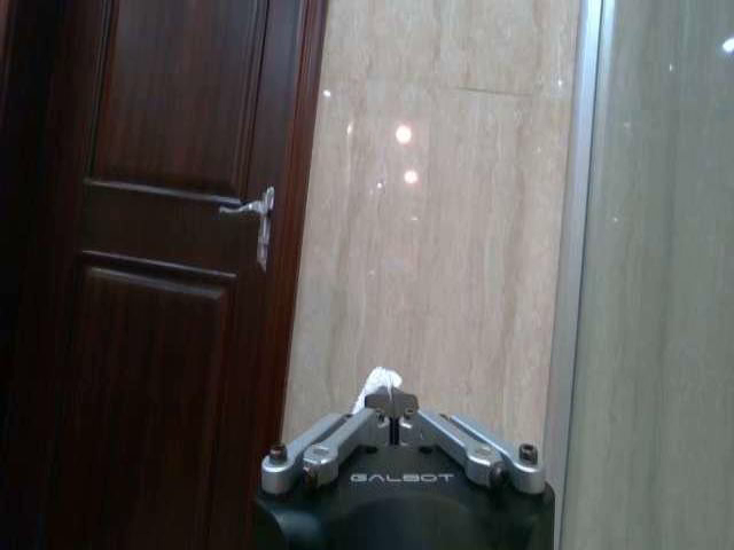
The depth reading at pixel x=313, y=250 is 77 cm.
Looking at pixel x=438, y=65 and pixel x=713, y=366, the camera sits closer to pixel x=713, y=366.
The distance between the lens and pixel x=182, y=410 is 89 cm.
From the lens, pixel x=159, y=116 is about 94 cm away.
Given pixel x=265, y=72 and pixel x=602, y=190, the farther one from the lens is pixel x=265, y=72.
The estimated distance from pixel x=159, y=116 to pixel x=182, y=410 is 56 cm.
